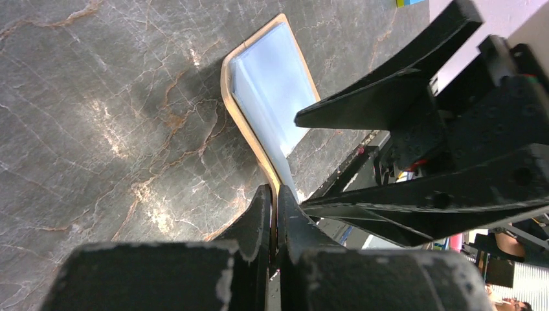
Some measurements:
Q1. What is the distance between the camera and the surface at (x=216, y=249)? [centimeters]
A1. That's 3.3 centimeters.

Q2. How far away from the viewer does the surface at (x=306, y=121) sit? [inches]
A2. It's about 8.0 inches away.

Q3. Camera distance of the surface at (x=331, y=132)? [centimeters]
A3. Maybe 32.4 centimeters.

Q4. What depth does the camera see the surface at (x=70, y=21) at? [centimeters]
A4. That's 13.2 centimeters.

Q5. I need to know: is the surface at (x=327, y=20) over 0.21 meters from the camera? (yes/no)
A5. Yes.

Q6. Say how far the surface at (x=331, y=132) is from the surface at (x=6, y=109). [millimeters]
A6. Somewhere around 271 millimeters.

